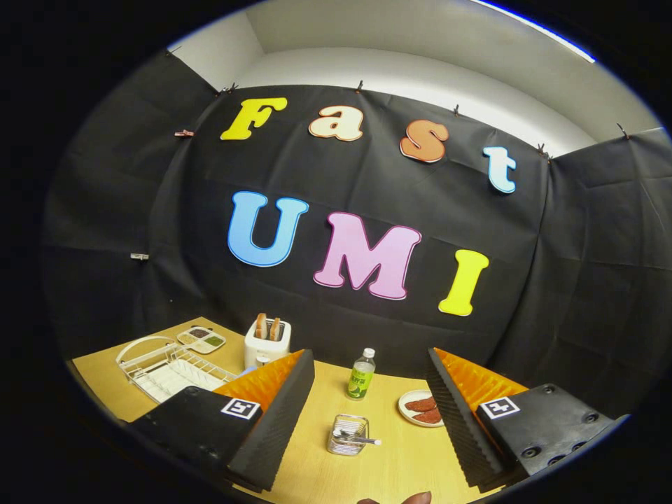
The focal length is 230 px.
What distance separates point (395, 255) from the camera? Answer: 0.813 m
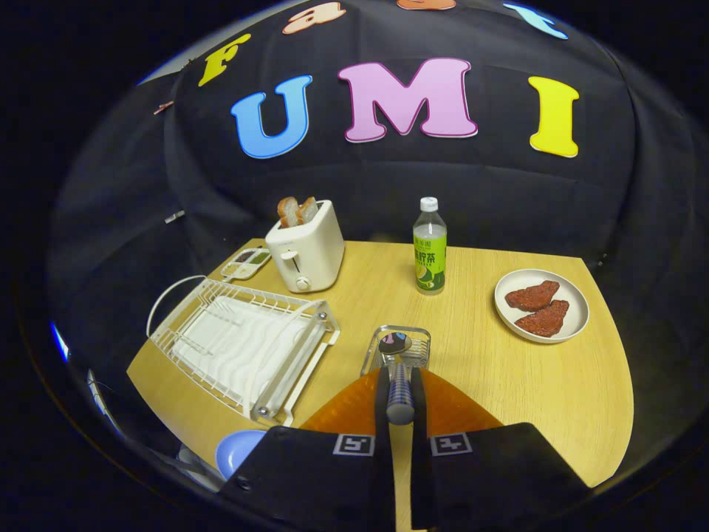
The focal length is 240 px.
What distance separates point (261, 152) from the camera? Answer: 0.688 m
